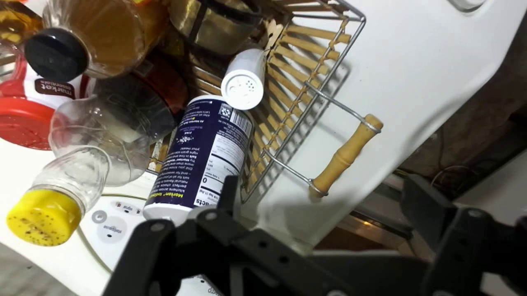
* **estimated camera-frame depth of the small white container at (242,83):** 286 mm
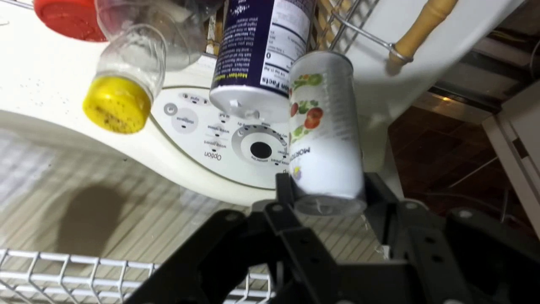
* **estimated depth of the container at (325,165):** 153 mm
